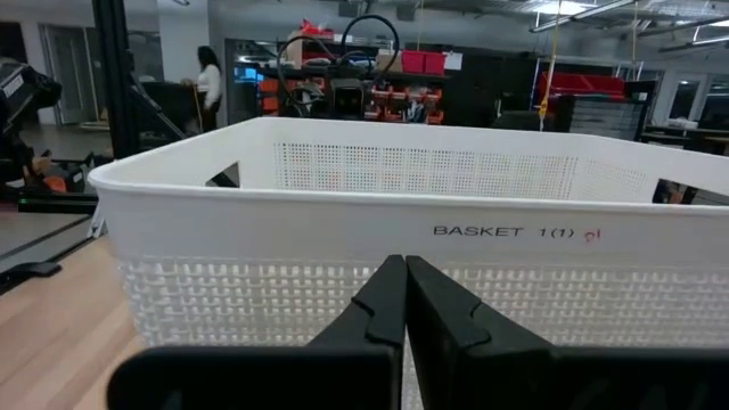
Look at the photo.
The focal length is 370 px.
point (195, 336) depth from viewpoint: 4.7 inches
closest between point (82, 363) and point (67, 302): Point (82, 363)
depth at point (586, 253): 4.4 inches
